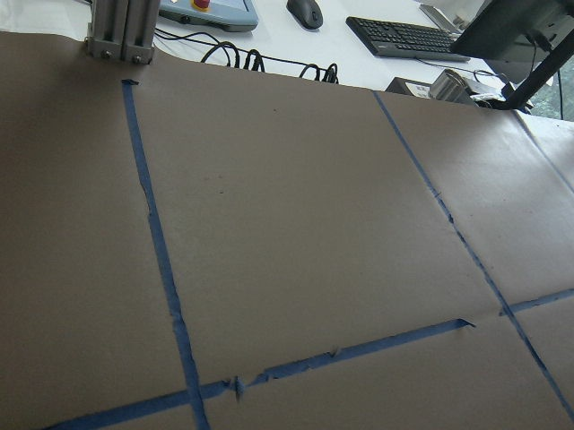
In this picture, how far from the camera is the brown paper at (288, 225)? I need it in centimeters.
That's 44.4 centimeters.
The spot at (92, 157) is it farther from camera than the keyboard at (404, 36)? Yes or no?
No.
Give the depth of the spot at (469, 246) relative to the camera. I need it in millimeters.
556 millimeters, roughly.
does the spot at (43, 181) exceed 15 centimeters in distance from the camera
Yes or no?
Yes.
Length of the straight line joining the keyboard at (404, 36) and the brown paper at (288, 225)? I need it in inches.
Around 36.1 inches, point to point.
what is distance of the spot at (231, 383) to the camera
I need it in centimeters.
Somewhere near 32.3 centimeters.
